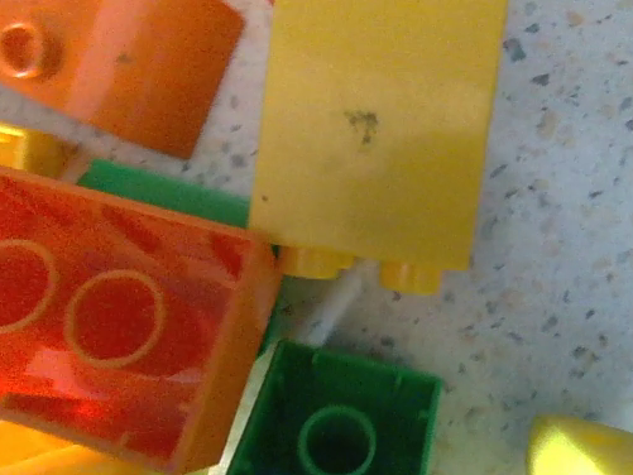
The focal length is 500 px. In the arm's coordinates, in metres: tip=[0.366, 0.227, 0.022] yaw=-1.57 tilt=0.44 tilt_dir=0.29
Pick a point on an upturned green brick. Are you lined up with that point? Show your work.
Upturned green brick: pixel (330, 452)
Where the gripper would land: (365, 438)
Error right in the image: about -0.007 m
Error up in the image: about -0.002 m
Image right, in the arm's axes = (cos(yaw), sin(yaw)) = (cos(-1.57), sin(-1.57)) = (0.001, -1.000)
Image up, in the arm's axes = (-sin(yaw), cos(yaw)) = (1.000, 0.001)
Move = error right * image right + error up * image up = -0.007 * (0.001, -1.000) + (-0.002) * (1.000, 0.001) = (-0.002, 0.007) m
Target = tip + move = (0.366, 0.227) + (-0.002, 0.007) = (0.364, 0.234) m
Distance to move = sqrt((-0.002)^2 + 0.007^2) = 0.007 m
Lined up (within 0.02 m)? 0.007 < 0.02, so yes
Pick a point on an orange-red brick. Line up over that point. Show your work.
Orange-red brick: pixel (91, 326)
Where the gripper would land: (365, 438)
Error right in the image: about -0.034 m
Error up in the image: about 0.026 m
Image right, in the arm's axes = (cos(yaw), sin(yaw)) = (cos(-1.57), sin(-1.57)) = (0.001, -1.000)
Image up, in the arm's axes = (-sin(yaw), cos(yaw)) = (1.000, 0.001)
Move = error right * image right + error up * image up = -0.034 * (0.001, -1.000) + 0.026 * (1.000, 0.001) = (0.026, 0.034) m
Target = tip + move = (0.366, 0.227) + (0.026, 0.034) = (0.392, 0.261) m
Distance to move = sqrt(0.026^2 + 0.034^2) = 0.043 m
Already lined up (within 0.02 m)? 0.043 >= 0.02, so no
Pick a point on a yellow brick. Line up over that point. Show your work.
Yellow brick: pixel (377, 123)
Where the gripper would land: (365, 438)
Error right in the image: about 0.005 m
Error up in the image: about 0.054 m
Image right, in the arm's axes = (cos(yaw), sin(yaw)) = (cos(-1.57), sin(-1.57)) = (0.001, -1.000)
Image up, in the arm's axes = (-sin(yaw), cos(yaw)) = (1.000, 0.001)
Move = error right * image right + error up * image up = 0.005 * (0.001, -1.000) + 0.054 * (1.000, 0.001) = (0.054, -0.005) m
Target = tip + move = (0.366, 0.227) + (0.054, -0.005) = (0.420, 0.222) m
Distance to move = sqrt(0.054^2 + (-0.005)^2) = 0.054 m
Already lined up (within 0.02 m)? 0.054 >= 0.02, so no
